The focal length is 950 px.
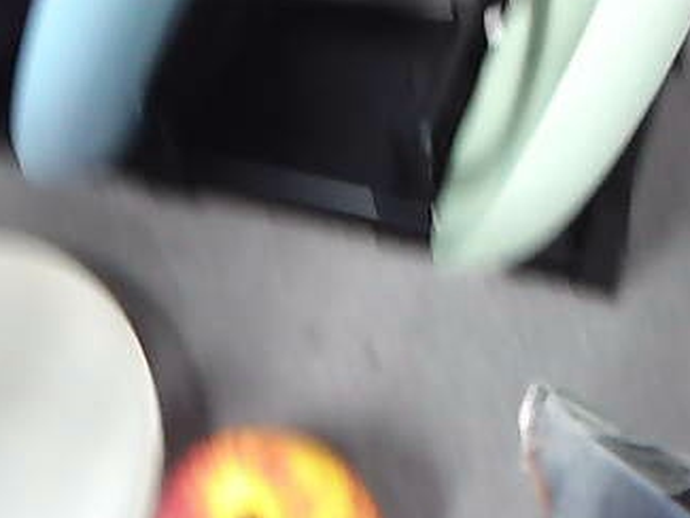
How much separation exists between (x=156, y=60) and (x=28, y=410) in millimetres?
152

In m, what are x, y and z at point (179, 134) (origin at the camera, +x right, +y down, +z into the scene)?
(-0.067, -0.051, 0.384)

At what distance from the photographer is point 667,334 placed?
1.157 ft

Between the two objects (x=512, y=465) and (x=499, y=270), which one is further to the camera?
(x=499, y=270)

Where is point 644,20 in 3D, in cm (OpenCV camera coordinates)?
(6.7, -5.4, 22.3)

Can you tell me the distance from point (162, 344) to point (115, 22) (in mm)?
152

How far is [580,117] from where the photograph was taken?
234 millimetres

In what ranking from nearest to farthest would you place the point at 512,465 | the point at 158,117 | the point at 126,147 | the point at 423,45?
the point at 512,465 → the point at 158,117 → the point at 126,147 → the point at 423,45

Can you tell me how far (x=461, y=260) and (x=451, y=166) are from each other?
3.04 inches

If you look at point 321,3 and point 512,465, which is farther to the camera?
point 321,3

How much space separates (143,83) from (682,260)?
0.677 feet

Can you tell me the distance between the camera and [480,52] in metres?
0.36

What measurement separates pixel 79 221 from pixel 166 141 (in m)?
0.07

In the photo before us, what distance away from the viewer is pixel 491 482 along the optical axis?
342 mm

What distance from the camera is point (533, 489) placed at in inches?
13.35

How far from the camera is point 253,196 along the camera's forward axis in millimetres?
397

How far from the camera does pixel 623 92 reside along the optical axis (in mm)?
235

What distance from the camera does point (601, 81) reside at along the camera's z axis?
22.9 cm

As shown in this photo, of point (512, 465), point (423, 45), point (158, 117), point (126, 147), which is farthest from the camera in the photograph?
point (423, 45)

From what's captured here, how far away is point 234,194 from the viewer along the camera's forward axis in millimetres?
401

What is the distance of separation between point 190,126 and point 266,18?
74 mm

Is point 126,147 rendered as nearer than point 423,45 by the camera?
Yes

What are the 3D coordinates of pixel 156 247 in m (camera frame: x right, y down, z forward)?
(-0.082, -0.005, 0.409)
